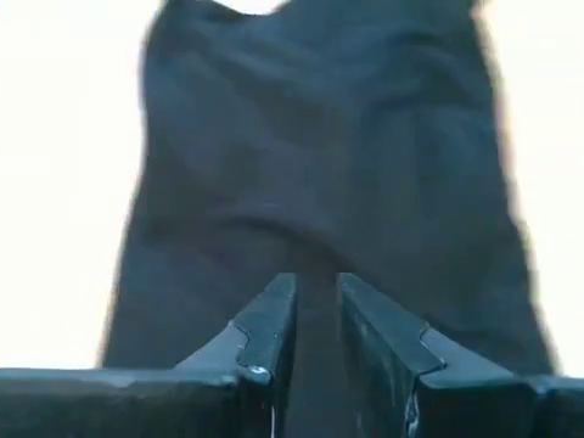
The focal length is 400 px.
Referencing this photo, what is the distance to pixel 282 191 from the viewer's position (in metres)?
0.226

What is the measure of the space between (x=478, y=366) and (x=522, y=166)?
17.5cm

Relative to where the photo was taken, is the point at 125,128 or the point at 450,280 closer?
the point at 450,280

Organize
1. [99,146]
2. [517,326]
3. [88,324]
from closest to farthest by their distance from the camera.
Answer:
[517,326] < [88,324] < [99,146]

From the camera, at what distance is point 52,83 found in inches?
12.41

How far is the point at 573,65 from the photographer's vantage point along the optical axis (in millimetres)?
223

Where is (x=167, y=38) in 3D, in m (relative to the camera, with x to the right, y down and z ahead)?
(-0.096, -0.138, 0.296)

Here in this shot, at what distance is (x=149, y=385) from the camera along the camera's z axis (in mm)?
34

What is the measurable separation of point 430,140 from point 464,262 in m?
0.071

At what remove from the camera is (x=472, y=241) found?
0.634 feet

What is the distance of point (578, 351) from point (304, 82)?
0.652 feet

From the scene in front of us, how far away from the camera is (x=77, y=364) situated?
0.207m

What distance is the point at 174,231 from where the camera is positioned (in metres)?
0.231

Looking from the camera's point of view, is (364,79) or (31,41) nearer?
(364,79)

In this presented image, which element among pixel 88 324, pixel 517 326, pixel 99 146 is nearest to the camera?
pixel 517 326

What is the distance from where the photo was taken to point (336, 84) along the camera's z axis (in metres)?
0.248

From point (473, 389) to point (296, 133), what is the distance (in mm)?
211

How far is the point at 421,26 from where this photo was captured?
25.1cm

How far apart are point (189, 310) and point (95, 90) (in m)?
0.201

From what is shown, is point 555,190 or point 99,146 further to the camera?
point 99,146

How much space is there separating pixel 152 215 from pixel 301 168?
95 mm

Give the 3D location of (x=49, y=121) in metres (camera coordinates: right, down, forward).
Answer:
(-0.191, -0.077, 0.296)

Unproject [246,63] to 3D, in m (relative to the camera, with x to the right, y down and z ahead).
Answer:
(-0.031, -0.106, 0.268)
